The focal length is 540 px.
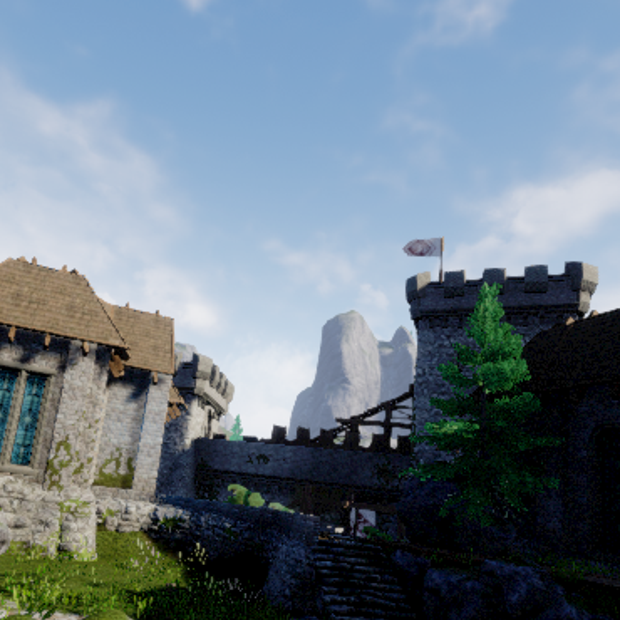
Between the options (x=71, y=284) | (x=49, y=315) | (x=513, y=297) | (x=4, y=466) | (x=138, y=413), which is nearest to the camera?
(x=4, y=466)

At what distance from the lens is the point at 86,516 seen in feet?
57.0

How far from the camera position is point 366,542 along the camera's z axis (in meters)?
16.9

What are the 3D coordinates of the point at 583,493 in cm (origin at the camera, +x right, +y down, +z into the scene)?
(881, 614, 1826)

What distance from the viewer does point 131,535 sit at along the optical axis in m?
18.6

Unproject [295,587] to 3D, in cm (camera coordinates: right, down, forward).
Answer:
(-38, 773, 1401)

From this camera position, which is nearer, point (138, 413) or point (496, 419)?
point (496, 419)

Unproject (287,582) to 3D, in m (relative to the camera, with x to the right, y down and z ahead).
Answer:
(-0.61, 7.62, 14.05)

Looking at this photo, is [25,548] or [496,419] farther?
[496,419]

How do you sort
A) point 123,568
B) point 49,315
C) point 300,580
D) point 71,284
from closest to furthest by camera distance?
point 300,580 → point 123,568 → point 49,315 → point 71,284

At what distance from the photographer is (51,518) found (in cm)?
1680

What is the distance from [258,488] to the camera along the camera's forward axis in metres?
41.7

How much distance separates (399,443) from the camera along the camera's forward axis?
136 feet

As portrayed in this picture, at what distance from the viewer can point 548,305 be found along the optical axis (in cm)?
3861

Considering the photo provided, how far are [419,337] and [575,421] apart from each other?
71.1 ft

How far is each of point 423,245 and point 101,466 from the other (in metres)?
31.4

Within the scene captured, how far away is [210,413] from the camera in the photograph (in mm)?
48988

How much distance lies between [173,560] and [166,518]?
1.81 m

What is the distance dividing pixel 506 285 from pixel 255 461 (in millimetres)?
22469

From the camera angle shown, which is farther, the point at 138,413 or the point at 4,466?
the point at 138,413

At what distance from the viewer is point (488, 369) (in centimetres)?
1854

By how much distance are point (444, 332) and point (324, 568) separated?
28.4 meters

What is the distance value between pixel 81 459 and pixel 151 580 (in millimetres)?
6049
